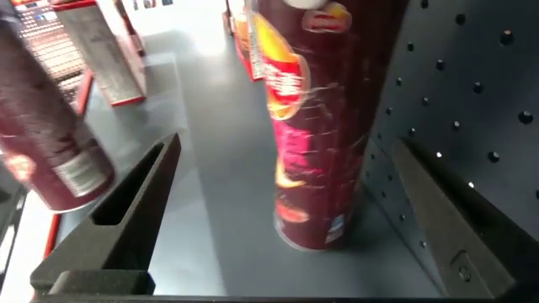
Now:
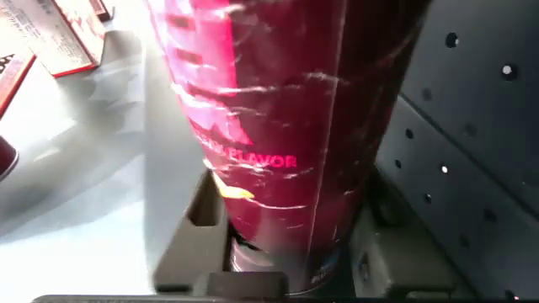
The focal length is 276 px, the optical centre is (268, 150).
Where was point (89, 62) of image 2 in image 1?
[139, 95]
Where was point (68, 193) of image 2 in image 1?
hidden
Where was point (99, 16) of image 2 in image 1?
[138, 53]
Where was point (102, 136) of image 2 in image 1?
hidden
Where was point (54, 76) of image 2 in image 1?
[112, 105]
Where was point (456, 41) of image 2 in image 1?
[391, 115]
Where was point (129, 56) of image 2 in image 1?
[167, 90]
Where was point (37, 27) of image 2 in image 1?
[108, 72]
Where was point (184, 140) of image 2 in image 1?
[224, 157]
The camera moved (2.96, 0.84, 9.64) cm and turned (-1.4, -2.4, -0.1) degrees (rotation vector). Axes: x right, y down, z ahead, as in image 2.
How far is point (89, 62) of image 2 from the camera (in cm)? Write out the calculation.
In image 1: (139, 95)
Lens distortion: small
With the camera's turn undone = (139, 95) rotated by (1.4, 2.4, 0.1) degrees = (152, 89)
Parallax in x = 152 - 89 = 63 px
Pixels from centre = 152 - 268 = -116 px
Depth = (focal length * move right - pixels from centre * move ahead) / parallax = (276 * 2.96 - (-116) * 9.64) / 63 = (816.96 - (-1118.24)) / 63 = 1935.2 / 63 = 30.7 cm
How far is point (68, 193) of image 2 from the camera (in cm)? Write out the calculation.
In image 1: hidden, so can't triangulate
Estimated depth ~ 19.8 cm
